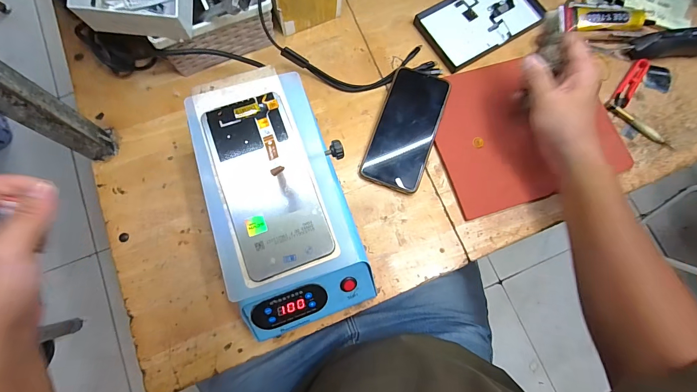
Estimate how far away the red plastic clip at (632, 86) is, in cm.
46.8
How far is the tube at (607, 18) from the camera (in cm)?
47.9
